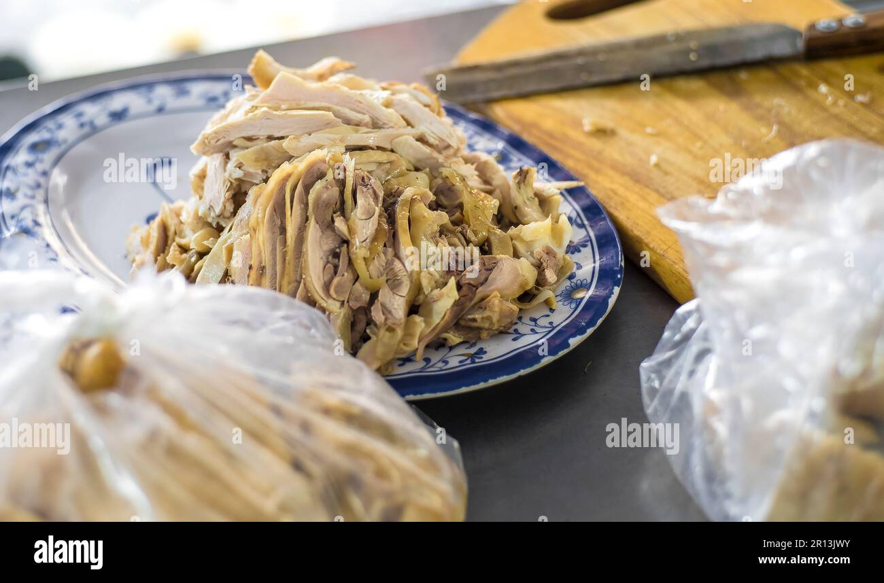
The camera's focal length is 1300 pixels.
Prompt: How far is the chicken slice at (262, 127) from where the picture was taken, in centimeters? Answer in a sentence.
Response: Relative to the camera, the chicken slice at (262, 127) sits at a depth of 62.7 centimeters.

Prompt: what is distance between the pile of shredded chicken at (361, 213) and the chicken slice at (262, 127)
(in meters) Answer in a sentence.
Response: Measured in 3D, the distance from the pile of shredded chicken at (361, 213) to the chicken slice at (262, 127) is 0.073 meters.

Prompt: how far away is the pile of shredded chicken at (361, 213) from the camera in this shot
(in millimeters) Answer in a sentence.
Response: The distance from the camera to the pile of shredded chicken at (361, 213) is 596 millimeters.

